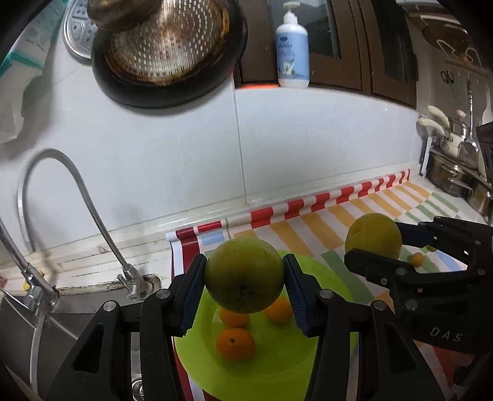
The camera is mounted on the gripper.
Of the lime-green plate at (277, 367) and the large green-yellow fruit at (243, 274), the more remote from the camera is the lime-green plate.
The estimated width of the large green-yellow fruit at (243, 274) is 4.6cm.
